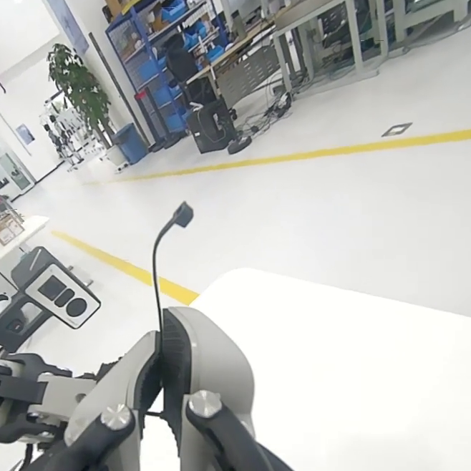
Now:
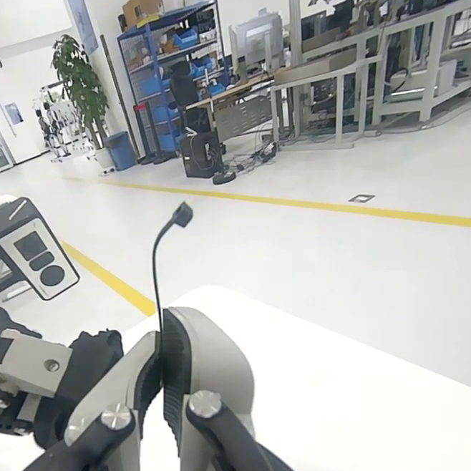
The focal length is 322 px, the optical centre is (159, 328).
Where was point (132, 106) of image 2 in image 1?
[133, 95]
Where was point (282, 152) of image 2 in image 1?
[298, 101]
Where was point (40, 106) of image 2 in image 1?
[47, 120]
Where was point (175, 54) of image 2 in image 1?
[165, 29]
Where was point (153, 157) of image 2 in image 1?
[163, 141]
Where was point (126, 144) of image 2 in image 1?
[134, 135]
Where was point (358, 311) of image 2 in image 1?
[410, 257]
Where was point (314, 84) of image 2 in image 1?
[321, 16]
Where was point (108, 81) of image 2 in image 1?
[105, 77]
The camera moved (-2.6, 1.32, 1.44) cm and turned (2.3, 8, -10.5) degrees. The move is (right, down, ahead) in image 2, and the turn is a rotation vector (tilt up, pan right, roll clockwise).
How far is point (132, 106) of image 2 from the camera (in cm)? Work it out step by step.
In image 1: (133, 95)
Lens distortion: small
With the camera's turn undone = (133, 95) rotated by (-2.3, -8, 10.5) degrees = (130, 107)
Parallax in x = 130 - 132 = -2 px, too small to triangulate
Depth ~ 463.8 cm
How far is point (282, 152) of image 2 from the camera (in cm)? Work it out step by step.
In image 1: (298, 101)
Lens distortion: small
With the camera's turn undone = (298, 101) rotated by (-2.3, -8, 10.5) degrees = (279, 154)
Parallax in x = 279 - 282 = -3 px, too small to triangulate
Depth ~ 361.1 cm
